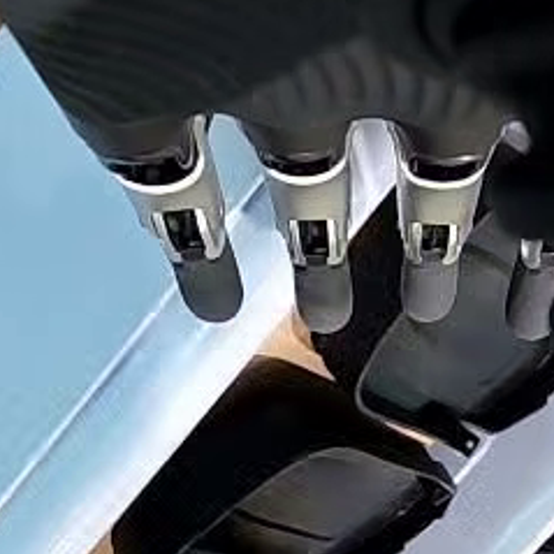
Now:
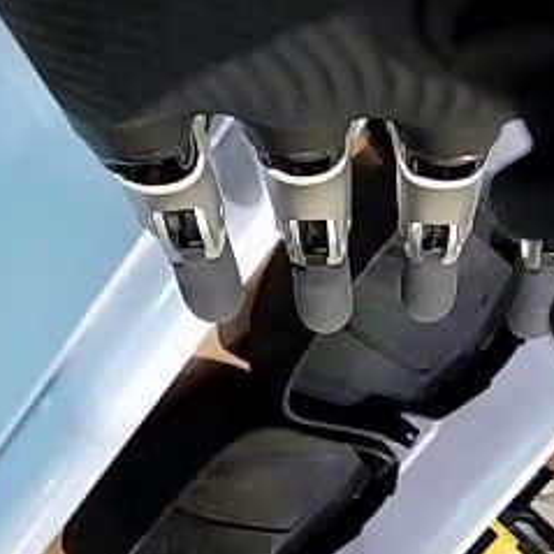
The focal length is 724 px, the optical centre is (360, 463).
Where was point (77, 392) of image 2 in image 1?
[168, 357]
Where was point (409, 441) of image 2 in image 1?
[468, 450]
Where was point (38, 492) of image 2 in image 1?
[119, 459]
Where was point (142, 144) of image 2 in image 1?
on the gripper
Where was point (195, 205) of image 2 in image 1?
on the gripper
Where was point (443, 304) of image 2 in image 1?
on the gripper
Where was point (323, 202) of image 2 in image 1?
on the gripper
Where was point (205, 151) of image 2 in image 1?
on the gripper
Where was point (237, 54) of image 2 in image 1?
on the gripper
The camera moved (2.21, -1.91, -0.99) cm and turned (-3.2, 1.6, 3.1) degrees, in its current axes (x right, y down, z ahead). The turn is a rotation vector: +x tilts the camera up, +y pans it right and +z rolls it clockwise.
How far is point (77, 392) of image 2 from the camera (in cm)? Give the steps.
Same point in image 1: (168, 357)
Lens distortion: small
Corrected for the turn = (168, 357) rotated by (3.2, -1.6, -3.1) degrees = (138, 326)
Disparity in y = 326 - 392 = -66 px
Pixels from centre = 326 - 463 = -137 px
Depth = (focal length * move down - pixels from centre * move ahead) / disparity = (724 * (-1.91) - (-137) * (-0.99)) / (-66) = (-1382.84 - 135.63) / (-66) = -1518.47 / (-66) = 23.0 cm
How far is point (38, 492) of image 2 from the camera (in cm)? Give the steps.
Same point in image 1: (119, 459)
Lens distortion: small
Corrected for the turn = (119, 459) rotated by (3.2, -1.6, -3.1) degrees = (95, 432)
Disparity in y = 432 - 492 = -60 px
Pixels from centre = 432 - 463 = -31 px
Depth = (focal length * move down - pixels from centre * move ahead) / disparity = (724 * (-1.91) - (-31) * (-0.99)) / (-60) = (-1382.84 - 30.69) / (-60) = -1413.53 / (-60) = 23.6 cm
